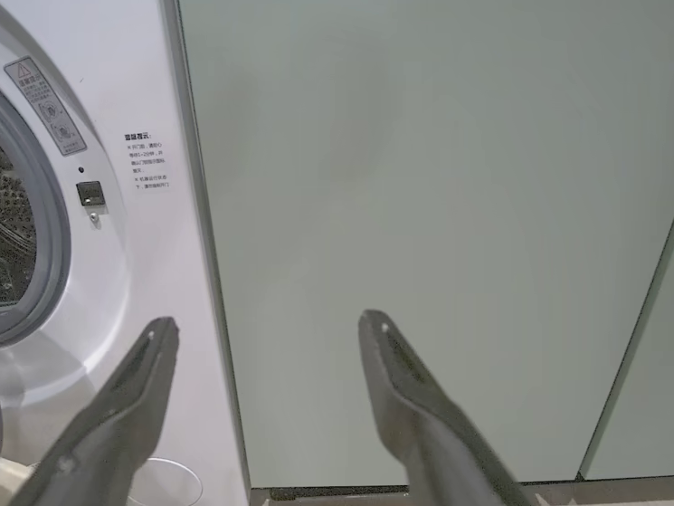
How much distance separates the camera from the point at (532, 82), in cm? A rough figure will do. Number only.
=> 37
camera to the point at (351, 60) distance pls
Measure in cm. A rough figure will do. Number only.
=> 34
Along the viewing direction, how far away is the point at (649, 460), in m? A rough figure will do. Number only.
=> 0.59
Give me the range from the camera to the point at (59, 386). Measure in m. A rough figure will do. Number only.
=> 0.46
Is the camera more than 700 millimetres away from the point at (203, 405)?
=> No.
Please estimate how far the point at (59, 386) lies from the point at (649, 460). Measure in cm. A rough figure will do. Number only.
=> 73
